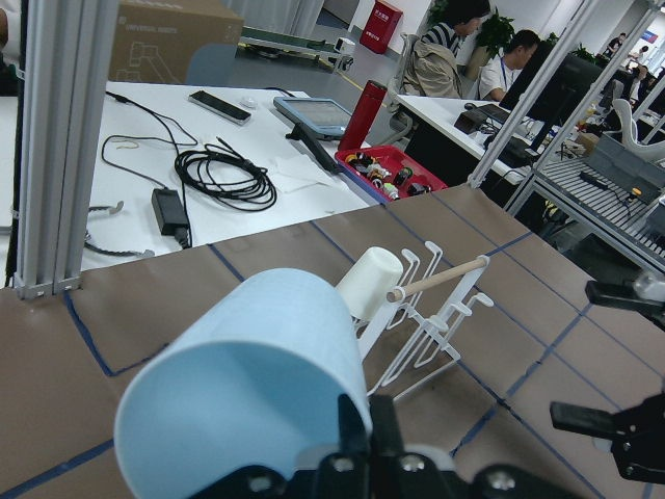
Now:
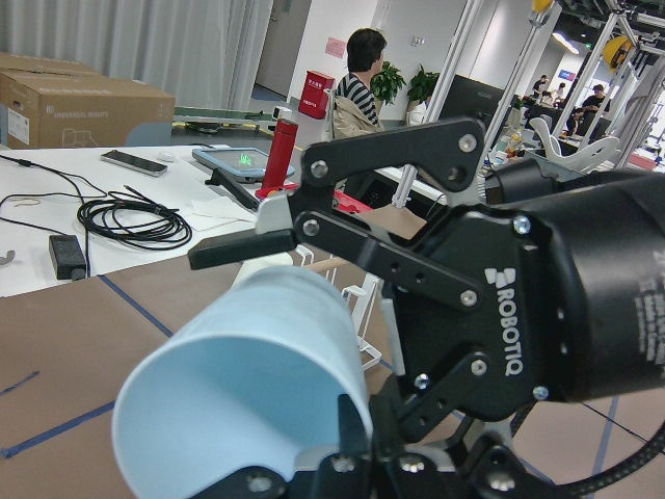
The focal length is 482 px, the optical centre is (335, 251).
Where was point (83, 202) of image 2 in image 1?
[177, 150]
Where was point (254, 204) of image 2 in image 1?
[333, 167]
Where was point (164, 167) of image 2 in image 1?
[248, 115]
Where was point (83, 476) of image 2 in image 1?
hidden
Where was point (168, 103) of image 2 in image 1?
[236, 25]
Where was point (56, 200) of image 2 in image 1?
[153, 144]
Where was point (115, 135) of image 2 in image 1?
[182, 53]
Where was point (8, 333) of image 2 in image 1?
[139, 300]
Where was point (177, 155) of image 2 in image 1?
[258, 101]
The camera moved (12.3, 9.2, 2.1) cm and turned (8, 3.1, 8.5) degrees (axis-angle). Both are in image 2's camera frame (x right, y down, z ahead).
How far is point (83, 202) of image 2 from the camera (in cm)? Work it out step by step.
Match in image 1: (177, 150)
Lens distortion: small
Without the rotation = (177, 150) rotated by (-8, -3.1, -8.5) degrees = (142, 243)
Parallax in x = 142 - 83 = 59 px
Pixels from centre = 142 - 335 = -193 px
Depth = (focal length * move right - pixels from centre * move ahead) / parallax = (482 * 12.3 - (-193) * 2.1) / 59 = (5928.6 - (-405.3)) / 59 = 6333.9 / 59 = 107.4 cm
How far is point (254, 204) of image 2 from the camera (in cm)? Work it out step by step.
Match in image 1: (333, 167)
Lens distortion: small
Without the rotation = (333, 167) rotated by (-8, -3.1, -8.5) degrees = (300, 238)
Parallax in x = 300 - 254 = 46 px
Pixels from centre = 300 - 335 = -35 px
Depth = (focal length * move right - pixels from centre * move ahead) / parallax = (482 * 12.3 - (-35) * 2.1) / 46 = (5928.6 - (-73.5)) / 46 = 6002.1 / 46 = 130.5 cm
